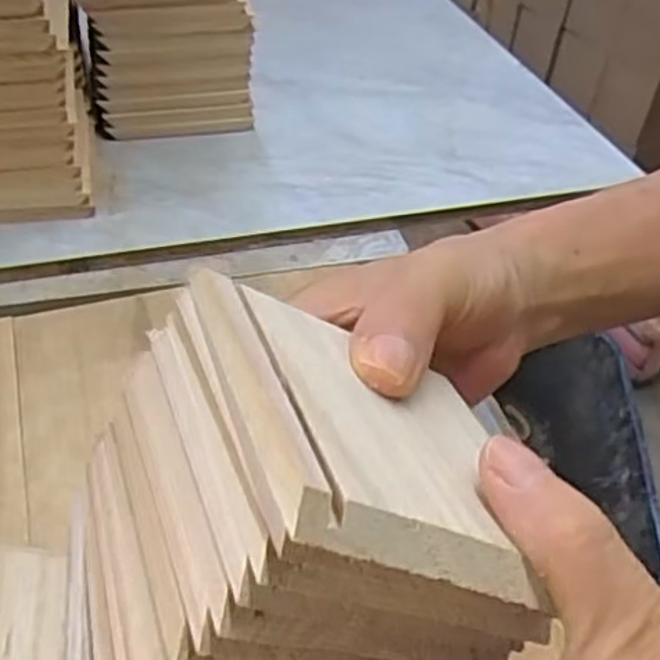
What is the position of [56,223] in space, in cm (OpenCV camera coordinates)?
(-15.5, -6.0, 45.9)

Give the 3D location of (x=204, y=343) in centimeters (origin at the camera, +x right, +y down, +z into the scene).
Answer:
(-3.2, 0.3, 20.7)

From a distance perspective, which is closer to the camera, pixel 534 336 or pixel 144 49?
pixel 534 336

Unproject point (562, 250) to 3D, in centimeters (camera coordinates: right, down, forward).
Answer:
(8.6, -3.0, 31.6)

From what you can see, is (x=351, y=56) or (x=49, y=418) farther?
(x=351, y=56)

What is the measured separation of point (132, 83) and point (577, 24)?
3.554 ft

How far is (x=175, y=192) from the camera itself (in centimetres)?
49.6

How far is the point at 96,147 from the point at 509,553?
0.417m

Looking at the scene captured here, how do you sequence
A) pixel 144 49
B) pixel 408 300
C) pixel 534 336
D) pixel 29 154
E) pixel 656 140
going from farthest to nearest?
1. pixel 656 140
2. pixel 144 49
3. pixel 29 154
4. pixel 534 336
5. pixel 408 300

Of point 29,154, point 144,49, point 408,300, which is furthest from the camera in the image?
point 144,49

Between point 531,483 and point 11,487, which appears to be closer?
point 531,483

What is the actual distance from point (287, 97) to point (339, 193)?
135 mm

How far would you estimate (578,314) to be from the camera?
12.74 inches

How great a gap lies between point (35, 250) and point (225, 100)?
17.3 cm

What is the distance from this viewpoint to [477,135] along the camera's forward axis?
56.9 cm

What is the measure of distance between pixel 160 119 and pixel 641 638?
1.451ft

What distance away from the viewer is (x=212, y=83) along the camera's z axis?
1.757ft

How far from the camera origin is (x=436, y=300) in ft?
0.816

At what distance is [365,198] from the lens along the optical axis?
50.0cm

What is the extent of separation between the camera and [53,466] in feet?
1.133

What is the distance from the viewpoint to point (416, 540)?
0.574ft

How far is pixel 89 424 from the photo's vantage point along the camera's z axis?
1.192 ft

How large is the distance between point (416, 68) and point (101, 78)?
9.86 inches
